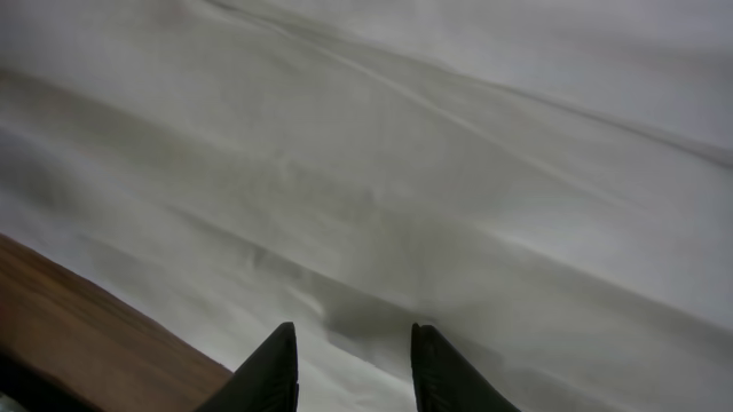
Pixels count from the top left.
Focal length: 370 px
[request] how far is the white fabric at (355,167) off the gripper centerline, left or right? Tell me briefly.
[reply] About 0.2 centimeters left.
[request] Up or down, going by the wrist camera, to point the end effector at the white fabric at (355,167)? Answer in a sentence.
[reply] It's up.
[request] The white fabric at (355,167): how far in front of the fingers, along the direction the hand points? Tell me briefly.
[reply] Around 2.0 centimeters to go.
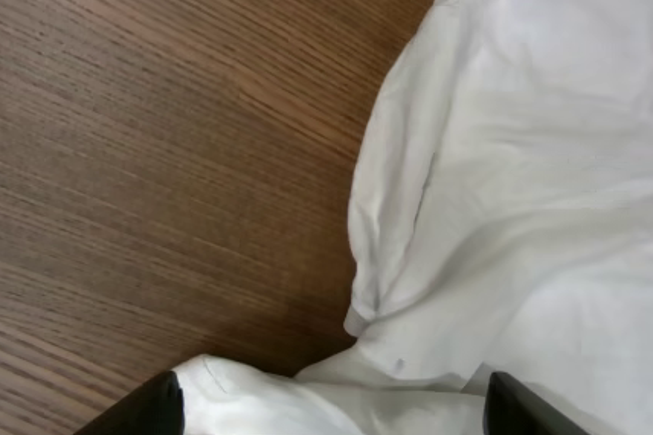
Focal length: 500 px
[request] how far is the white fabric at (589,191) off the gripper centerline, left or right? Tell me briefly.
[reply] About 11.9 centimeters right.
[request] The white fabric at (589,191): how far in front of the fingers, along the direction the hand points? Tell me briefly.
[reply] Around 14.5 centimeters to go.
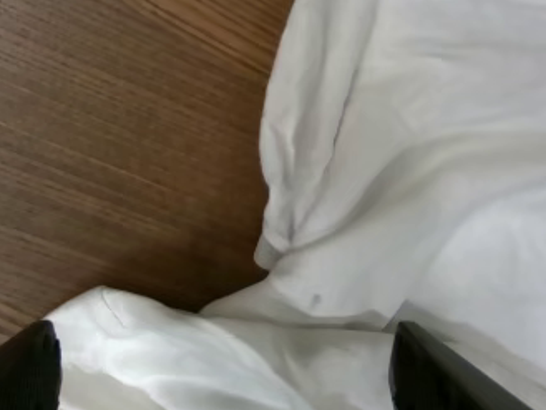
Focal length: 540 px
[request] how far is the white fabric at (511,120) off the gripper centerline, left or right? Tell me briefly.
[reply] About 12.0 centimeters right.
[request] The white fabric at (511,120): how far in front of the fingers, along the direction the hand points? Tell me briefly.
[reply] Around 14.0 centimeters to go.
